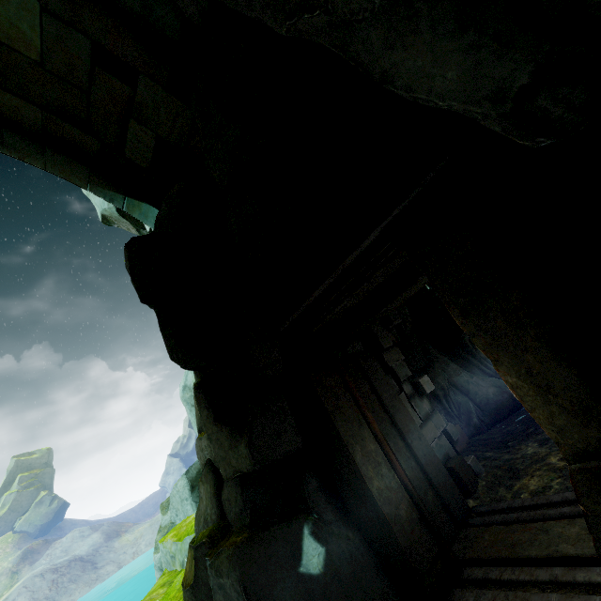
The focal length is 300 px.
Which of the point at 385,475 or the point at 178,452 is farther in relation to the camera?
the point at 178,452

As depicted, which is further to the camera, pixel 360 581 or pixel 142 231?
pixel 142 231

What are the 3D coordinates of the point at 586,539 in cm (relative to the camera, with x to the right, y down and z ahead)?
(296, 247, 311)

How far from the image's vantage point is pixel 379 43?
5.16 ft

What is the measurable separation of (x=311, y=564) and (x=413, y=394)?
3.40 m

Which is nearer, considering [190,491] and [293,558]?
[293,558]

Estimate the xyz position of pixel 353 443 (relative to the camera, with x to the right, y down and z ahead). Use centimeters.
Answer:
(70, 189, 396)

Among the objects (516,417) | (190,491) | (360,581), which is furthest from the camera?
(190,491)

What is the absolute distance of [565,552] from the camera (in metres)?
3.10

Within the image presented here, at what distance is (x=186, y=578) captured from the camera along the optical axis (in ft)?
18.5

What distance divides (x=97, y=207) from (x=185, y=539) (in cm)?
979

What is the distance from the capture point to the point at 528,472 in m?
4.96

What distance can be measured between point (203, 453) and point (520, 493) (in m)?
5.46

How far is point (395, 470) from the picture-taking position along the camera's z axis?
403 centimetres

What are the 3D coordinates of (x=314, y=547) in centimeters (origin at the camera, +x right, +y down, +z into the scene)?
(17, 318, 386)

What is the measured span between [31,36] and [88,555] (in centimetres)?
5480

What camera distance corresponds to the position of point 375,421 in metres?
4.54

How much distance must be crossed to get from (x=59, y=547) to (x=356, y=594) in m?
57.8

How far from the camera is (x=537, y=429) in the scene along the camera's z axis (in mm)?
6352

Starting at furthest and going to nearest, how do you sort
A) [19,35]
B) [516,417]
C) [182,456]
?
[182,456]
[516,417]
[19,35]

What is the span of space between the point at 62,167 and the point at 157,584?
434 inches

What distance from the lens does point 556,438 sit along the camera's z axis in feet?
7.70

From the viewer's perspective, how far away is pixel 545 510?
384 cm
